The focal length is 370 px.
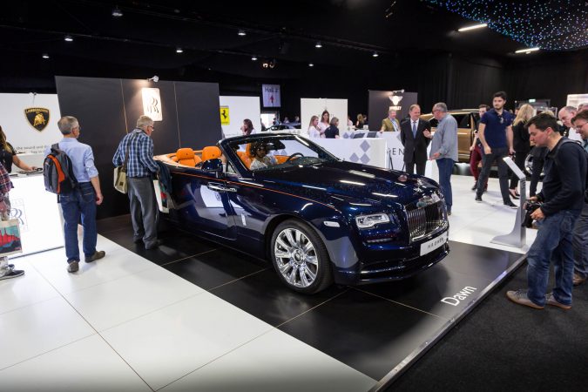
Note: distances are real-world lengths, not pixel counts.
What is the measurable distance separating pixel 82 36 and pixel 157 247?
9.33 m

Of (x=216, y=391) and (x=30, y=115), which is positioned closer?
(x=216, y=391)

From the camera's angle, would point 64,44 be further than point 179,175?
Yes

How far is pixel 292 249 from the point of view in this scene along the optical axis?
3234 millimetres

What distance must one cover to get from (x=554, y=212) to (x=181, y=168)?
379 cm

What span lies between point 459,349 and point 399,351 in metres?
0.40

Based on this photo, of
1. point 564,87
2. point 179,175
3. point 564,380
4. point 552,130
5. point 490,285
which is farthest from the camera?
point 564,87

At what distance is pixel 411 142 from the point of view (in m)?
6.17

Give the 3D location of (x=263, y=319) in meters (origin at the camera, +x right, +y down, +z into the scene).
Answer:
(-0.24, 0.96, 2.93)

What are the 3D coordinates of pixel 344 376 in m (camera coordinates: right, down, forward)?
(0.30, 1.08, 2.24)

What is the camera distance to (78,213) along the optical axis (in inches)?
163

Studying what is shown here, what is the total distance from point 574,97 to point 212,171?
1551 centimetres

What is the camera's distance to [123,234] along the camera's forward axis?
17.9 feet

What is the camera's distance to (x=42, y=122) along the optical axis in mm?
10570

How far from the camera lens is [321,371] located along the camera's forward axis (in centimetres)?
229

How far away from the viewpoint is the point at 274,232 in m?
3.36

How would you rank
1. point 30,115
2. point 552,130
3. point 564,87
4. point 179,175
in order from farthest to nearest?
point 564,87, point 30,115, point 179,175, point 552,130

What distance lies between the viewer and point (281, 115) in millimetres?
25641

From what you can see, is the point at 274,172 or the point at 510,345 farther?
the point at 274,172

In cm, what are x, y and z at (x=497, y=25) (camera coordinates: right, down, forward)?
(471, -394, 866)

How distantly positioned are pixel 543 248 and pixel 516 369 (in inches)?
38.5

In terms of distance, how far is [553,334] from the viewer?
8.45ft

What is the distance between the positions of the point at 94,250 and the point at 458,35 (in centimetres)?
1246
